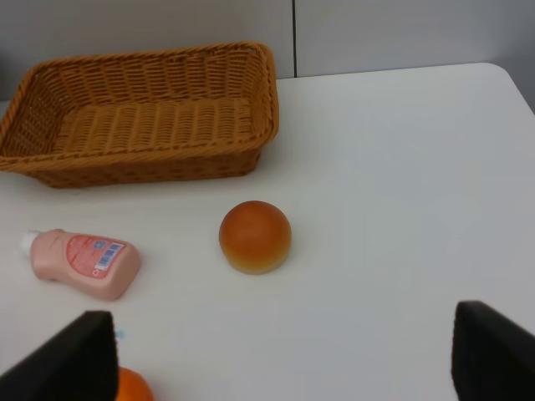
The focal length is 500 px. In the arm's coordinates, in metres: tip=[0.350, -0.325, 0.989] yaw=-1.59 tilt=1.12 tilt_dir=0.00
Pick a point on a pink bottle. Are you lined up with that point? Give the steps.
Pink bottle: pixel (97, 265)
Spot straight below the gripper: below the picture
Gap right in the picture ≈ -0.156 m
Gap up in the picture ≈ 0.189 m
Picture right, in the arm's axes = (cos(yaw), sin(yaw)) = (cos(-1.59), sin(-1.59)) = (-0.019, -1.000)
Picture up, in the arm's axes = (-sin(yaw), cos(yaw)) = (1.000, -0.019)
Move = gap right × picture right + gap up × picture up = -0.156 × (-0.019, -1.000) + 0.189 × (1.000, -0.019) = (0.192, 0.152) m
Goal = tip + move = (0.350, -0.325) + (0.192, 0.152) = (0.542, -0.173) m
Distance to move = √(0.192² + 0.152²) = 0.245 m
Lined up (within 0.02 m)? 0.245 ≥ 0.02, so no
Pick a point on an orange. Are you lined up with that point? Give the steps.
Orange: pixel (135, 388)
Spot straight below the gripper: below the picture
Gap right in the picture ≈ -0.098 m
Gap up in the picture ≈ 0.072 m
Picture right, in the arm's axes = (cos(yaw), sin(yaw)) = (cos(-1.59), sin(-1.59)) = (-0.019, -1.000)
Picture up, in the arm's axes = (-sin(yaw), cos(yaw)) = (1.000, -0.019)
Move = gap right × picture right + gap up × picture up = -0.098 × (-0.019, -1.000) + 0.072 × (1.000, -0.019) = (0.074, 0.097) m
Goal = tip + move = (0.350, -0.325) + (0.074, 0.097) = (0.424, -0.228) m
Distance to move = √(0.074² + 0.097²) = 0.122 m
Lined up (within 0.02 m)? 0.122 ≥ 0.02, so no
